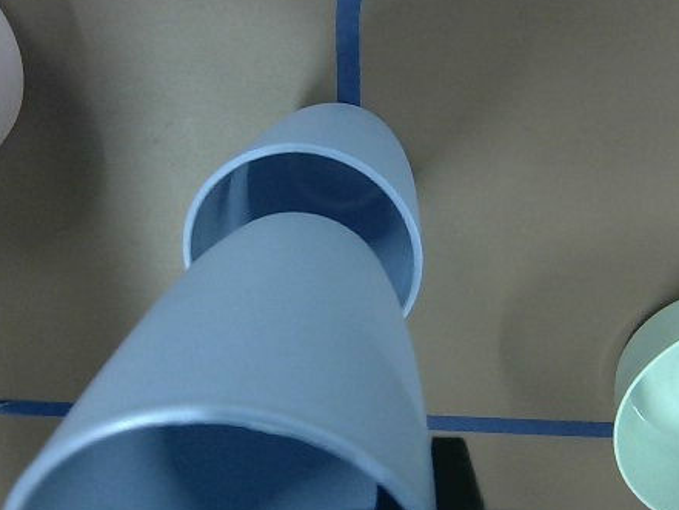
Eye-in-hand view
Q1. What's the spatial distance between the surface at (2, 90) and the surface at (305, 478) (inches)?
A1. 8.0 in

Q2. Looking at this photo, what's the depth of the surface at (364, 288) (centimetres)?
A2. 17.3 cm

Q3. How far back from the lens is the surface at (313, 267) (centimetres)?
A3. 17.0 cm

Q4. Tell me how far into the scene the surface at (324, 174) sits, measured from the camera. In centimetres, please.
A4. 31.3 cm

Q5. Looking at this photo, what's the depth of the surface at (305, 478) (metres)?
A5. 0.182 m

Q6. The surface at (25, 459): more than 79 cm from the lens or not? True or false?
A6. False

